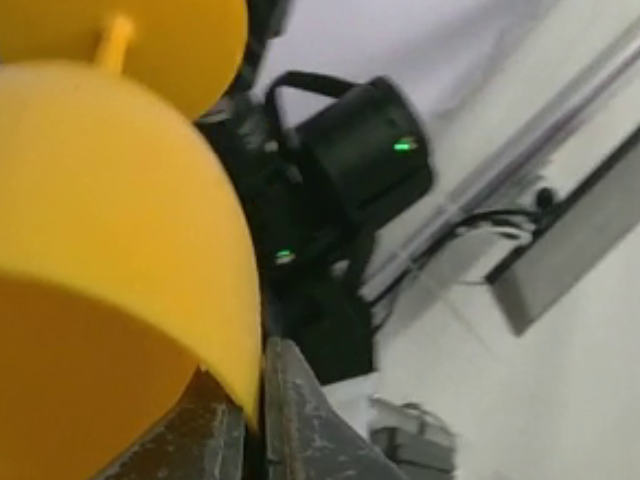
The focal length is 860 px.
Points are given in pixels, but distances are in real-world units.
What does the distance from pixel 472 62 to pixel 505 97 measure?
72 mm

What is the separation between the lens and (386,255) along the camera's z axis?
88.4cm

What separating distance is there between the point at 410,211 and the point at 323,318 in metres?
0.483

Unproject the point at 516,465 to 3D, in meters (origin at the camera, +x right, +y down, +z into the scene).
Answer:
(0.272, 0.314, 1.209)

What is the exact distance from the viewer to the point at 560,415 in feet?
3.942

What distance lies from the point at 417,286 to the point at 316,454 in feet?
3.020

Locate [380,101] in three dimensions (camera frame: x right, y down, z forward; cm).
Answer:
(3.0, -7.1, 44.4)

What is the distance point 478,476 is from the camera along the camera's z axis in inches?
46.71

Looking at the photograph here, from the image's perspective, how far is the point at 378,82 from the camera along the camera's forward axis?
45.0 centimetres

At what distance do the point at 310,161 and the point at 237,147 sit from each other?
0.153 feet

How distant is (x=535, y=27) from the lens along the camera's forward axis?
92.4 centimetres

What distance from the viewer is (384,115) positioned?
0.443 metres

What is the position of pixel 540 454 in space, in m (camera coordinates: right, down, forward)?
(0.307, 0.301, 1.219)

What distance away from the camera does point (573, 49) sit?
37.79 inches

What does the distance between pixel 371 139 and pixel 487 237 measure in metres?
0.468

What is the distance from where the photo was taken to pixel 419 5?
838mm

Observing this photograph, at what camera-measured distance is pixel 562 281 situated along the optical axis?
0.898 m
